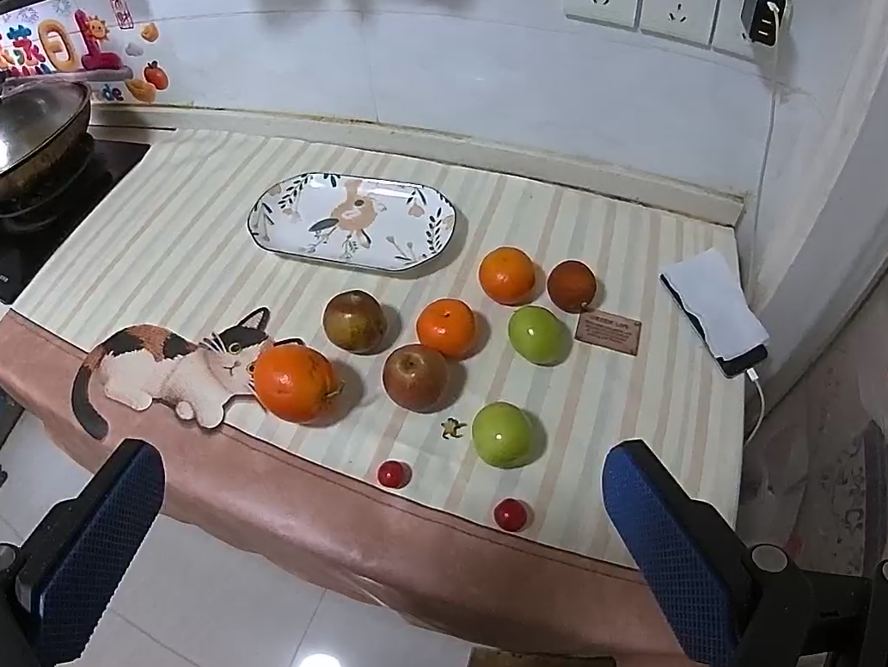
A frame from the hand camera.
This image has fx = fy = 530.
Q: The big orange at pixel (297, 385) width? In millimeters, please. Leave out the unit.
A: 82
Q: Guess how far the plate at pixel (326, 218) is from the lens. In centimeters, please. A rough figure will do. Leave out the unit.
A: 69
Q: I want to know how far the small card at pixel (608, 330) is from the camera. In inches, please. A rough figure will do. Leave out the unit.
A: 21
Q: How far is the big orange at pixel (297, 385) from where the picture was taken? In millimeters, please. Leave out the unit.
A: 473
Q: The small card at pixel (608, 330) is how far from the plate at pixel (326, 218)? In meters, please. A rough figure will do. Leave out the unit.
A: 0.38
